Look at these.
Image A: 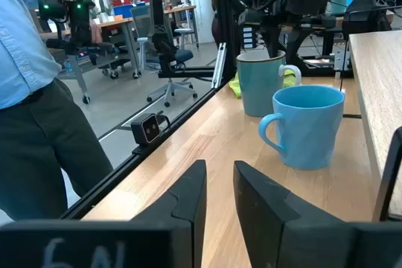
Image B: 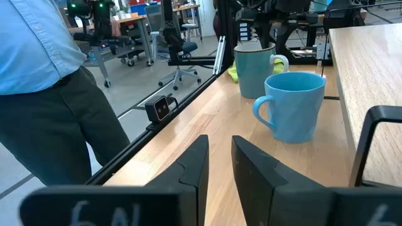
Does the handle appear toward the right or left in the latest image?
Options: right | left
right
